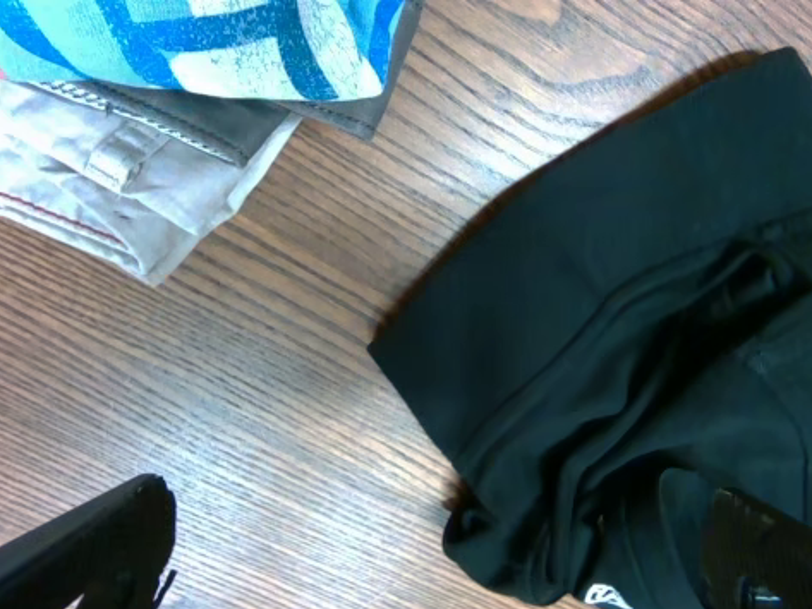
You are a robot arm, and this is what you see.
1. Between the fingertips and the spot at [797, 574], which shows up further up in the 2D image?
the fingertips
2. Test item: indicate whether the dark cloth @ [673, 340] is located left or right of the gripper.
right
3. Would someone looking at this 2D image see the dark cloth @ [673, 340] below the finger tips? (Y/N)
N
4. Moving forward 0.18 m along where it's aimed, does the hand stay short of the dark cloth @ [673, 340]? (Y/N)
N
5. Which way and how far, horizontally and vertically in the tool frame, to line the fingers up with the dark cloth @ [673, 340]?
right: 0.089 m, down: 0.032 m
